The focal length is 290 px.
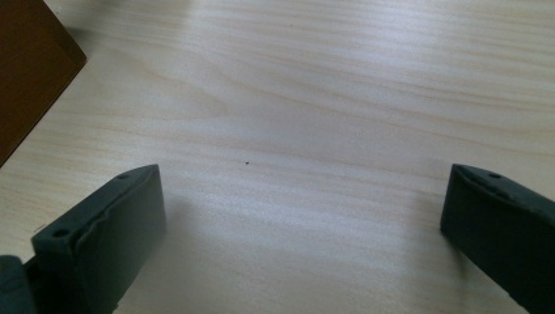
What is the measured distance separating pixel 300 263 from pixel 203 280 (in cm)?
3.2

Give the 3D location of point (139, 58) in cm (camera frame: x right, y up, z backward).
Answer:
(-6.5, 4.6, -13.3)

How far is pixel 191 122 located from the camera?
0.118m

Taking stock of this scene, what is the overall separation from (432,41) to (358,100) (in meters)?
0.054

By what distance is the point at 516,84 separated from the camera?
0.417ft

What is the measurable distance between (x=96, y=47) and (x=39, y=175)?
0.221 ft

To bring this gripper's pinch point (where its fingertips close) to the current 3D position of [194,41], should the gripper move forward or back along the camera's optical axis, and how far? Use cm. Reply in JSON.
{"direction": "forward", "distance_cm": 2.5}

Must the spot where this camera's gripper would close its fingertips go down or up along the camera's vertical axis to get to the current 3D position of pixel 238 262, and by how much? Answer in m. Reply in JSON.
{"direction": "down", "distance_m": 0.029}

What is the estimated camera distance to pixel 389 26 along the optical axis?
0.468 ft

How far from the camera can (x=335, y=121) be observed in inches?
4.66

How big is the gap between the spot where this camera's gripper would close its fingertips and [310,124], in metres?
0.021

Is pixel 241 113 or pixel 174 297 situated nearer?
pixel 174 297

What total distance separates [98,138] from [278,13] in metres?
0.104

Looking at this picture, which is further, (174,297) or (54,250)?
(174,297)

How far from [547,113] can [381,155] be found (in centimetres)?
7.7

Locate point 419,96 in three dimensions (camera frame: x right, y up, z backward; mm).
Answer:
(62, 27, -124)

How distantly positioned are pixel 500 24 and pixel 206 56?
14.9 cm

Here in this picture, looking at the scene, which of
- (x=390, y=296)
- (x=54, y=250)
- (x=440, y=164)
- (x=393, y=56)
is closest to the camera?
(x=54, y=250)

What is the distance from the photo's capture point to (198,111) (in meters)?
0.120

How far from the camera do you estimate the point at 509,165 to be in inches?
4.32

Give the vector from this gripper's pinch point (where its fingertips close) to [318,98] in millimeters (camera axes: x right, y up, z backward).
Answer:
(9, 32, -11)

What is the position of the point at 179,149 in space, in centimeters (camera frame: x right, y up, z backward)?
(-3.8, 0.3, -11.2)

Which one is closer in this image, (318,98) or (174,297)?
(174,297)

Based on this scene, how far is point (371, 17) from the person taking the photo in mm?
145

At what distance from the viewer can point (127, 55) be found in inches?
5.28

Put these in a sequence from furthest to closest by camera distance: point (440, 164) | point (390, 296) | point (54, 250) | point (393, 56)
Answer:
1. point (393, 56)
2. point (440, 164)
3. point (390, 296)
4. point (54, 250)

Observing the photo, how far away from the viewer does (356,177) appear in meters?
0.108
